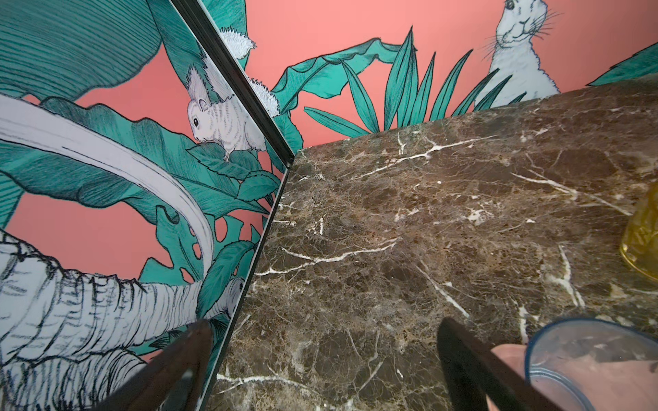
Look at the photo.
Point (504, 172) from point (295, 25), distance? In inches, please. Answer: approx 17.7 inches
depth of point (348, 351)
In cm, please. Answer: Roughly 32.2 centimeters.
